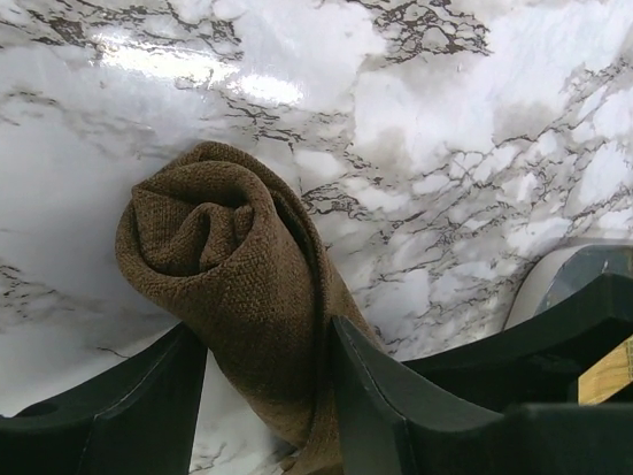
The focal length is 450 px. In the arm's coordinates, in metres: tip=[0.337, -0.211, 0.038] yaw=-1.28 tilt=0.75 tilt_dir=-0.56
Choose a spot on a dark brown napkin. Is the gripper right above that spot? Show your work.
Dark brown napkin: at (218, 242)
Spot straight below the gripper: (267, 326)
Offset right in the image ≈ -0.018 m
Offset up in the image ≈ 0.035 m
Image right, in the arm's axes = (cos(yaw), sin(yaw)) = (cos(-1.28), sin(-1.28)) = (0.287, -0.958)
Image up, in the arm's axes = (-sin(yaw), cos(yaw)) = (0.958, 0.287)
Move = offset right × image right + offset up × image up = -0.018 × (0.287, -0.958) + 0.035 × (0.958, 0.287) = (0.028, 0.027) m
Target = tip + move = (0.337, -0.211) + (0.028, 0.027) = (0.365, -0.184) m
Length of the move = √(0.028² + 0.027²) = 0.039 m
Lined up (within 0.02 m)? 0.039 ≥ 0.02, so no
